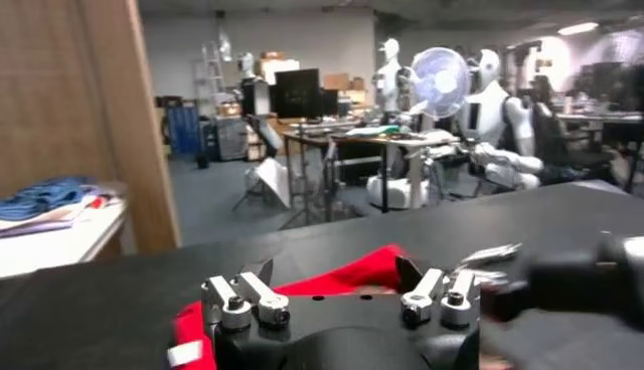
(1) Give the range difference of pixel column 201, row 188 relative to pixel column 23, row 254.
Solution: by 3.66m
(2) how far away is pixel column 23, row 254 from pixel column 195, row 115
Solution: Around 6.75m.
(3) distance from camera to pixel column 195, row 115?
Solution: 6.84m, roughly.
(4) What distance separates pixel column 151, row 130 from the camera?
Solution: Estimated at 0.90m.
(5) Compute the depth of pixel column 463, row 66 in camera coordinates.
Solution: Estimated at 1.69m.
